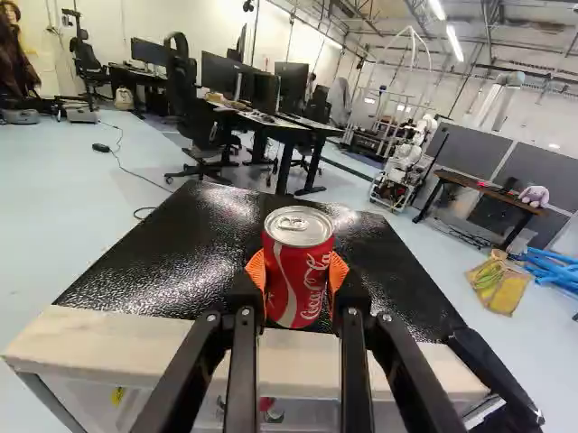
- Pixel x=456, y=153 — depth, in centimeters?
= 275.9
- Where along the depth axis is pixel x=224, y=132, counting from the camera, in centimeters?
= 201.0
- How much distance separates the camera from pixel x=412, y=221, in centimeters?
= 274.4
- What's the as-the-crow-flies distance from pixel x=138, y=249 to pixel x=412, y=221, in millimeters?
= 2977
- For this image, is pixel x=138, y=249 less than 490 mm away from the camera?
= Yes.
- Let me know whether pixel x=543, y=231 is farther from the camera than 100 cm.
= Yes.
